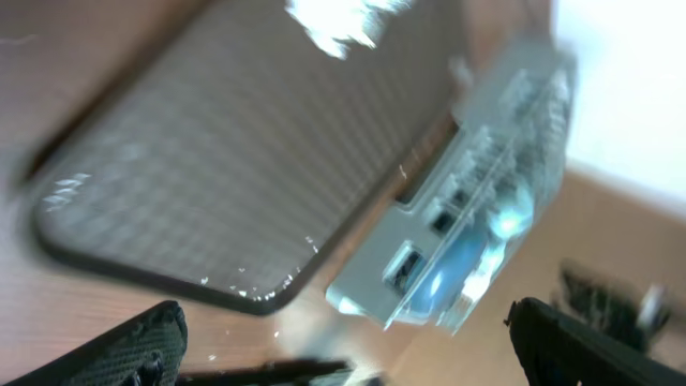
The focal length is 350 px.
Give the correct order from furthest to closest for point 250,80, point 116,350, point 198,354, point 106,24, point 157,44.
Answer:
1. point 198,354
2. point 250,80
3. point 157,44
4. point 106,24
5. point 116,350

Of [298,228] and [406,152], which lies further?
[406,152]

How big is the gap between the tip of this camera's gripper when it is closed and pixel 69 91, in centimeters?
19.7

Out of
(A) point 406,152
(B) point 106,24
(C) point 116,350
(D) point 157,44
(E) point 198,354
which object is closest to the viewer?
(C) point 116,350

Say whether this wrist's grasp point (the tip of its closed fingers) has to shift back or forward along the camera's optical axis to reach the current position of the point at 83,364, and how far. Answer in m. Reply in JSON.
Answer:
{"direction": "back", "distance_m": 0.031}

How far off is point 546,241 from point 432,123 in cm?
62.1

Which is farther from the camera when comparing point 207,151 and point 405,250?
point 405,250

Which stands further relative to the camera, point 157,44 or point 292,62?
point 292,62

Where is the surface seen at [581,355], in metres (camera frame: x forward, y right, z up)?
(0.066, 0.045, -0.031)

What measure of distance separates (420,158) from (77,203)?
0.405 meters

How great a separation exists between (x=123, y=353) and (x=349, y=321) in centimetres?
59.1

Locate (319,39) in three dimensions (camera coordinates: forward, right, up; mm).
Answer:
(283, -21, 126)

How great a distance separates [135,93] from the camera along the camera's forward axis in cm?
21.0

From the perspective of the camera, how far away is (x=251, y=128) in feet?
0.918

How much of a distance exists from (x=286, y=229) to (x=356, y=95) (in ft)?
0.518

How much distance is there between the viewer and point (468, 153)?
0.490 meters

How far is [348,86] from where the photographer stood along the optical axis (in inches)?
13.09

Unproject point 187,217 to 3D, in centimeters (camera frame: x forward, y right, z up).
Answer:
(27.9, -12.8, -1.9)

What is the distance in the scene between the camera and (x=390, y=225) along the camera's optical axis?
0.499m

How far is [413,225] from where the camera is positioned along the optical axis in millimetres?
487

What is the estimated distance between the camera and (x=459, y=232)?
0.503 meters

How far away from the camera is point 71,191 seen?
0.212 meters

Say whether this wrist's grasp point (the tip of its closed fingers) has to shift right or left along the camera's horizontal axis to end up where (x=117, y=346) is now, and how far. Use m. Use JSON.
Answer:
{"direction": "left", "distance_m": 0.047}

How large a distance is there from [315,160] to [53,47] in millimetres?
217

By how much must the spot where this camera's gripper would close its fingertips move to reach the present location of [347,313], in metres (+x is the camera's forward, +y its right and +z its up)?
(0.510, 0.004, -0.175)

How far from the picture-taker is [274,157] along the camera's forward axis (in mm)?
312

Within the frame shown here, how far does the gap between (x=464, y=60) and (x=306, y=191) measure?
0.277 metres
